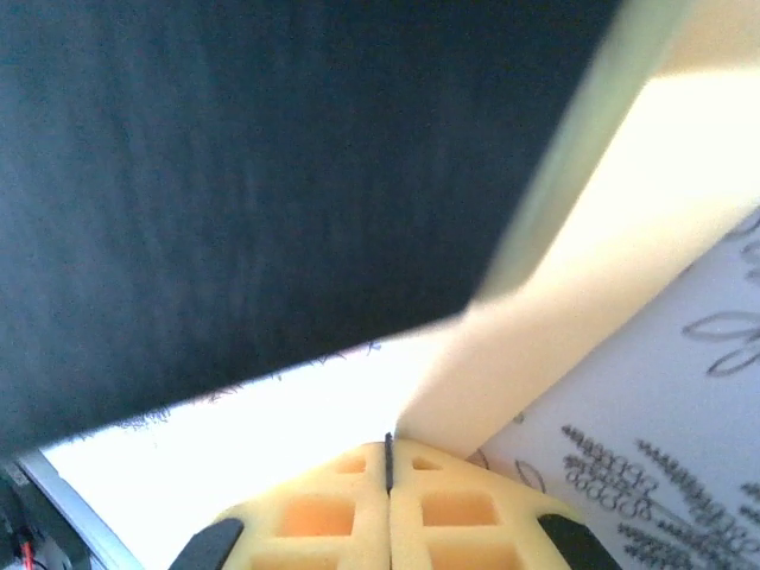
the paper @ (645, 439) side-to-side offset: right 3.5 cm
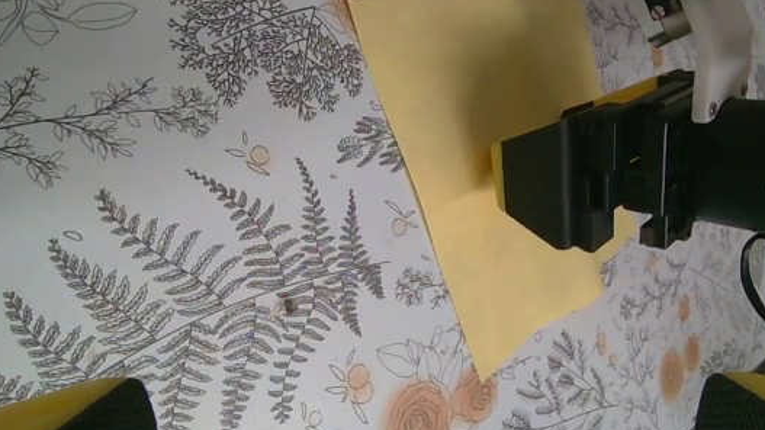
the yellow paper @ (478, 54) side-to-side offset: right 3.1 cm
